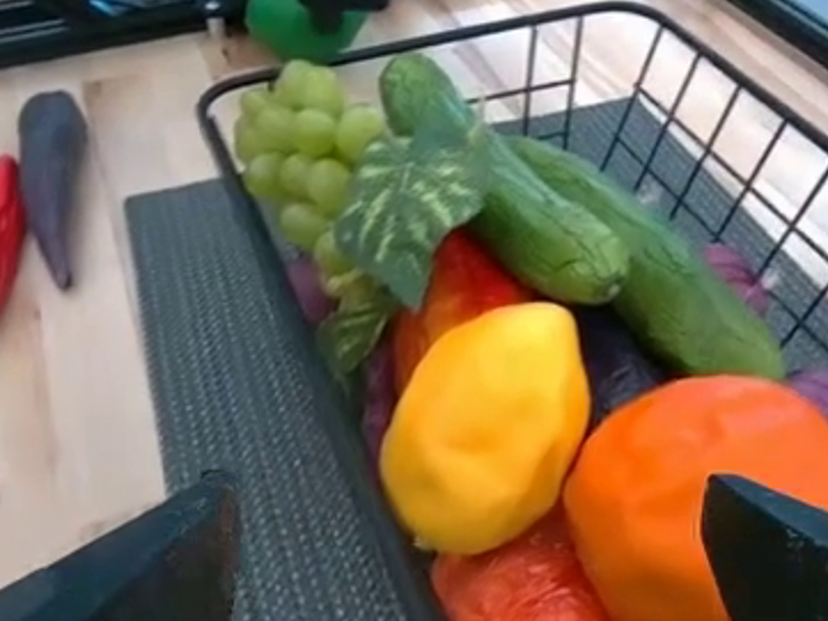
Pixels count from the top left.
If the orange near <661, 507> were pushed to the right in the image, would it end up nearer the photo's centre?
no
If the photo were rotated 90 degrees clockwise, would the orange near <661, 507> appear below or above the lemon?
below
